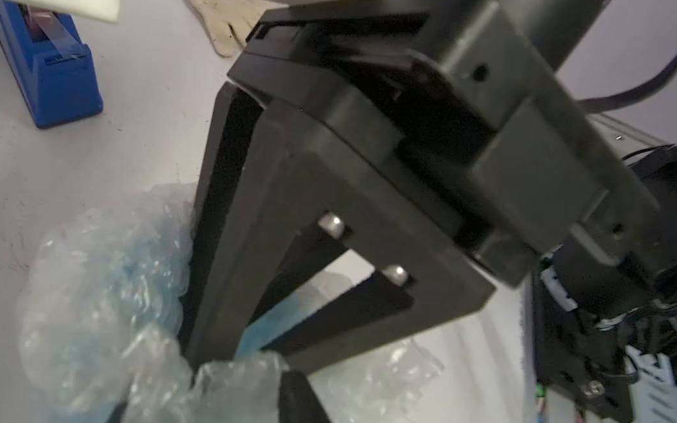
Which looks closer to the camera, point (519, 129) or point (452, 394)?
point (519, 129)

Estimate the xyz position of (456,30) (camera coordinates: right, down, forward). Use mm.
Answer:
(18, -27, 72)

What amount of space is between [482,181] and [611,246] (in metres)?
0.037

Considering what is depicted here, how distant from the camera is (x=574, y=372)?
43.0 cm

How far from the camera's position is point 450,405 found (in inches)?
14.64

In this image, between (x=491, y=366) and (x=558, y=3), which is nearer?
(x=558, y=3)

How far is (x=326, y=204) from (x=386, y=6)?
38 millimetres

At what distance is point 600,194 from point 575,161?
0.010 m

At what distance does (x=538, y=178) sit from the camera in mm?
91

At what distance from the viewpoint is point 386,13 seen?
8.1 cm

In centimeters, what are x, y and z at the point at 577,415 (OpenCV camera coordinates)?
(17.5, 14.4, 42.0)

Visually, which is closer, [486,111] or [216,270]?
[486,111]

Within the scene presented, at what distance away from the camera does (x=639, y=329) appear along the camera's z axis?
45.3cm

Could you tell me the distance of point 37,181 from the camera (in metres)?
0.304

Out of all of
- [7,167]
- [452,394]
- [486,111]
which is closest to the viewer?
[486,111]

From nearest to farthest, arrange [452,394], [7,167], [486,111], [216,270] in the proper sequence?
[486,111], [216,270], [7,167], [452,394]

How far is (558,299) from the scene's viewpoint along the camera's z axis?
47.5cm

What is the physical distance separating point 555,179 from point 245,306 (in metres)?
0.067

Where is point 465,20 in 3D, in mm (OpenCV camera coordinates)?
(19, -28, 72)

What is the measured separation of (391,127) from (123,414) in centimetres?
7.1

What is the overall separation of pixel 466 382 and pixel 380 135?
1.105ft

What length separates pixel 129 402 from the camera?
0.075 m

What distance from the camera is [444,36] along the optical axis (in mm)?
72
